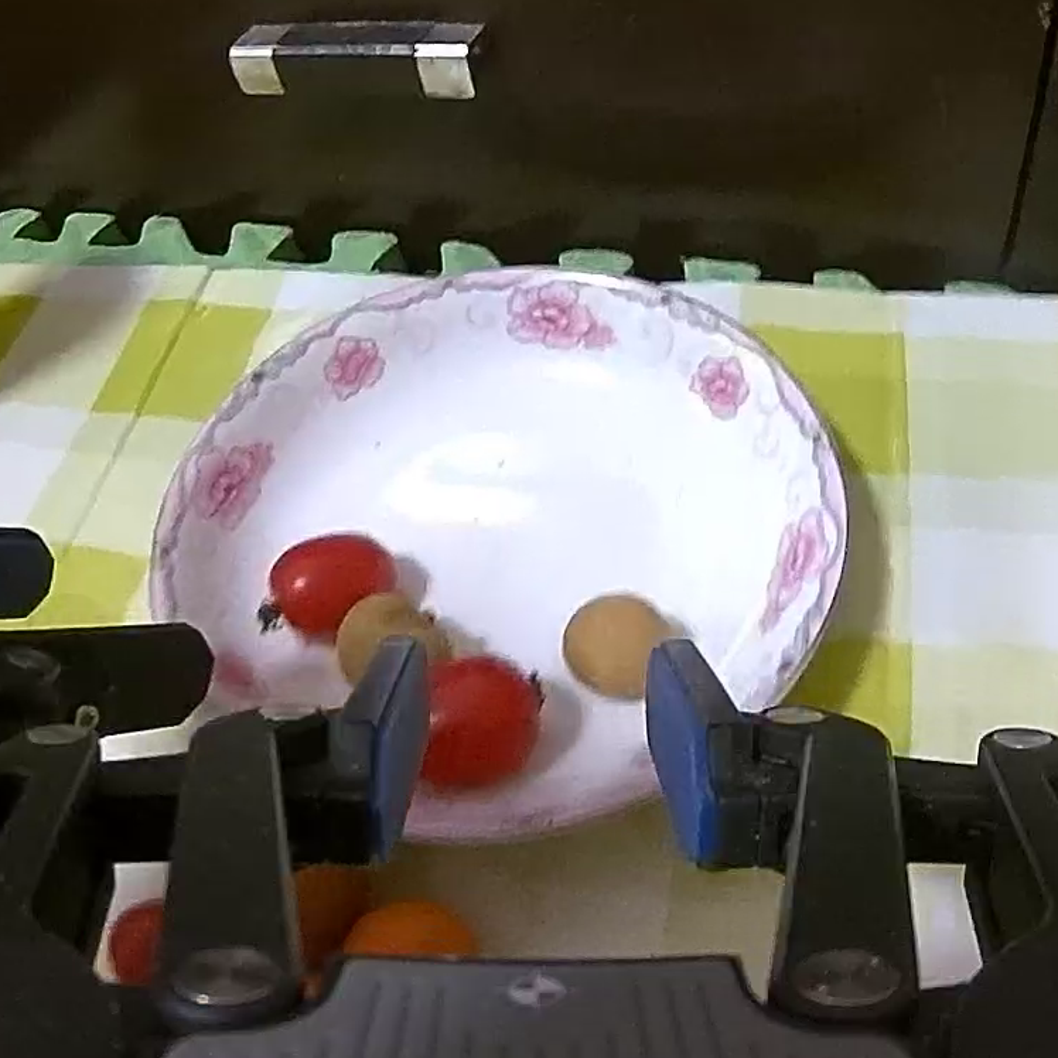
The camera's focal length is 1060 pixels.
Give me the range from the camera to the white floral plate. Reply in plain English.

From the viewpoint of this photo, the white floral plate is 32.0cm away.

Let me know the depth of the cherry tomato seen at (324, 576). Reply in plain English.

The distance from the camera to the cherry tomato seen at (324, 576) is 26.8cm.

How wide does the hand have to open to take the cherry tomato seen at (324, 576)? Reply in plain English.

The span of the cherry tomato seen at (324, 576) from edge to edge is 2.3cm.

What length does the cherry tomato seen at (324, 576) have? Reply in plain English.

End to end, the cherry tomato seen at (324, 576) spans about 3.8cm.

